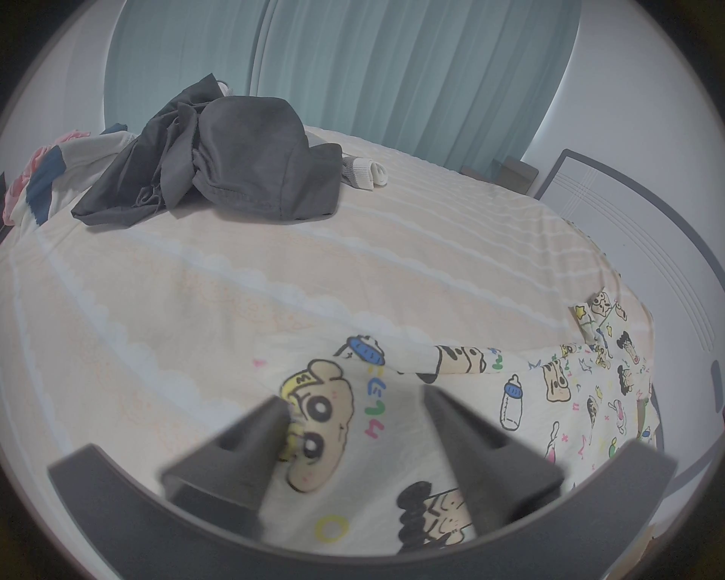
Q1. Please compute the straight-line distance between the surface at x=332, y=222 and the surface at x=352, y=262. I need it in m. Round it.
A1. Straight line: 0.06 m.

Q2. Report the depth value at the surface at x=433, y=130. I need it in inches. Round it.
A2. Somewhere near 36 in.

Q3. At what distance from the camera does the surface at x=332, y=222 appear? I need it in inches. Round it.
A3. Around 8 in.

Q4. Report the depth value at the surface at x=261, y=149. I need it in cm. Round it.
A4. About 14 cm.

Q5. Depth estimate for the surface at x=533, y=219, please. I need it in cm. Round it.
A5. Its depth is about 44 cm.

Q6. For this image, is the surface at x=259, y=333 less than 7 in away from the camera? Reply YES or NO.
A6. YES

